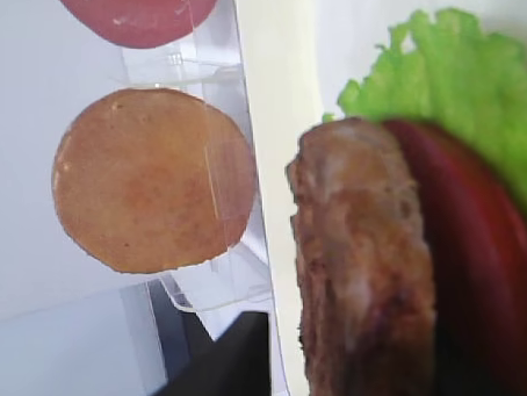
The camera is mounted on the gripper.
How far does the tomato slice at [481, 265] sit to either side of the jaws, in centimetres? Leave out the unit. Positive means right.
+2.5
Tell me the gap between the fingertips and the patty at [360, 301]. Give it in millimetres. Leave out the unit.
34
